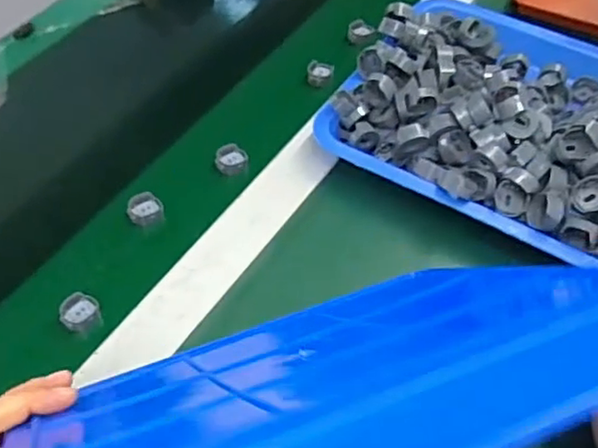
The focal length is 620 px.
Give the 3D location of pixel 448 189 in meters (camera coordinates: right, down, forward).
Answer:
(0.119, -0.027, 0.511)

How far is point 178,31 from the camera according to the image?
1.45 m

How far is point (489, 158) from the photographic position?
509 mm

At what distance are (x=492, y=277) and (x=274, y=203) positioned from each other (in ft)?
0.72

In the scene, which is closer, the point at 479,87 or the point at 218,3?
the point at 479,87

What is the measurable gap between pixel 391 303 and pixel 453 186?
0.17 metres

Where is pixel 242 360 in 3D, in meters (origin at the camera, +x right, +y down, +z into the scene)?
(-0.031, 0.075, 0.338)

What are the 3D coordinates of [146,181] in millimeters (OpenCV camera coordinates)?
(-138, -38, 555)

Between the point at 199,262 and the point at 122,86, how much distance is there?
106.9 cm

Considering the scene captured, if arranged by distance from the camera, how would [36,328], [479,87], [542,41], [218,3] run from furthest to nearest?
1. [218,3]
2. [542,41]
3. [479,87]
4. [36,328]

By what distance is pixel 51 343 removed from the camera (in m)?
0.46

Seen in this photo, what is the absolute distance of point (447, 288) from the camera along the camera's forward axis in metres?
0.37

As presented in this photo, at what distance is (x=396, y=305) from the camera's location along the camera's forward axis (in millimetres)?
365

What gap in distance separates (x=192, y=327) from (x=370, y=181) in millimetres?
208

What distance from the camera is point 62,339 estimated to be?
460mm

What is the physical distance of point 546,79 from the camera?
613mm

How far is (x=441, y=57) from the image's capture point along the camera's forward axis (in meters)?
0.58

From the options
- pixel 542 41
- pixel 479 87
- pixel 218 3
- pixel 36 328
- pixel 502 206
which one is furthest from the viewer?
pixel 218 3

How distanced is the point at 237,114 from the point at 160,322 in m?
0.24

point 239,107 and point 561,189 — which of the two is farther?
point 239,107

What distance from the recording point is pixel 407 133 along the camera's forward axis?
53.2cm

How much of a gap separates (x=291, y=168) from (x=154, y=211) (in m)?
0.13

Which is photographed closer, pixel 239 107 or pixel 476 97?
pixel 476 97
